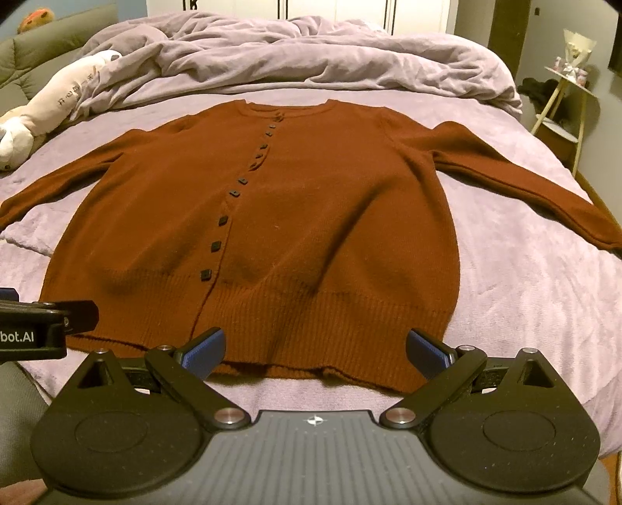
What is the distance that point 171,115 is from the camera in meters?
0.539

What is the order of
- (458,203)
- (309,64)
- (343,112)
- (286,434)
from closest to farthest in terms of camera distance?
(286,434)
(458,203)
(343,112)
(309,64)

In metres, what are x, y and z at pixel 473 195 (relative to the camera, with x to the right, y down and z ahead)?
(0.200, -0.085, 0.324)

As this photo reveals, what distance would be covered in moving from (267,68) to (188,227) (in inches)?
22.69

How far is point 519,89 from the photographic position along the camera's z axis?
1660 mm

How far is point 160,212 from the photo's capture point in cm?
28.1

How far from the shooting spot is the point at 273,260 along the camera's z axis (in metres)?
0.242

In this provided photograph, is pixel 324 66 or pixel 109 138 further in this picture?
pixel 324 66

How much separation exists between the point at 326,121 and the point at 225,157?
19.2cm

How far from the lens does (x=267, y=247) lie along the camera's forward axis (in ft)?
0.816

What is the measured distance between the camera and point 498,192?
0.333m

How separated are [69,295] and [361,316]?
290 millimetres

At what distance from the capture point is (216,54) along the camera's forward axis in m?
0.610

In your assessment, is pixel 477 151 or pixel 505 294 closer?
pixel 505 294

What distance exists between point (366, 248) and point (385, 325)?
7.4 centimetres

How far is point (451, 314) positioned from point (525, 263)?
12.5cm

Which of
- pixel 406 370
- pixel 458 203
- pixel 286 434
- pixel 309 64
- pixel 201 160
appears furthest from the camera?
pixel 309 64

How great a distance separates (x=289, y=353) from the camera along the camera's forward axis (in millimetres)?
201

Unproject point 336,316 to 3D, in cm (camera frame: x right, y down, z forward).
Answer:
(1.5, 4.1, 22.0)

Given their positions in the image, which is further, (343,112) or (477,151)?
(343,112)

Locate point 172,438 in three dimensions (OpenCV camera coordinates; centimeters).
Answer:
(-2.9, 3.5, 4.5)

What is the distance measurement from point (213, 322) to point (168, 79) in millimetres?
797

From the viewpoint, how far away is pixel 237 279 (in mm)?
231
